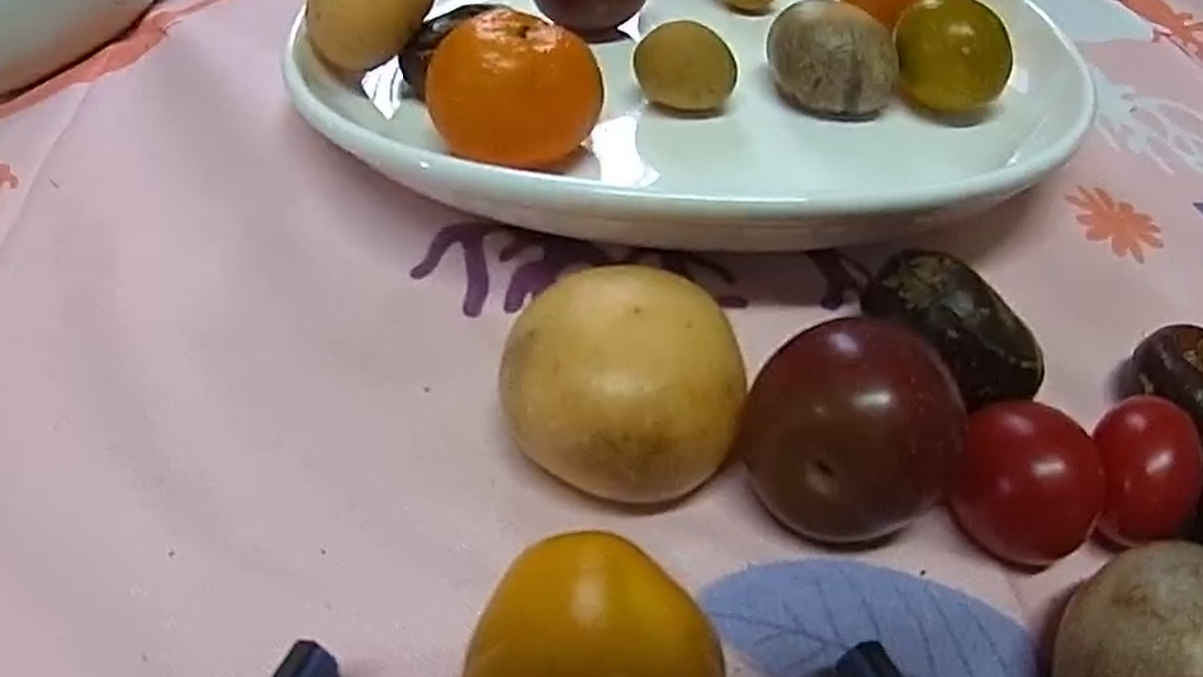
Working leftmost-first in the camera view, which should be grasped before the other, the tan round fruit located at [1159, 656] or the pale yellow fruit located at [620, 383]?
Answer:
The pale yellow fruit.
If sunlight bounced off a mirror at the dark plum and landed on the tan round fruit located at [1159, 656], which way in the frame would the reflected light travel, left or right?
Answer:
Right.
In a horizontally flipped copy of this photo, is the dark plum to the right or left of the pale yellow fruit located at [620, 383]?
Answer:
Left.
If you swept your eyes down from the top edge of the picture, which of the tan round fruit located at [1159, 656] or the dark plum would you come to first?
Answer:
The dark plum.
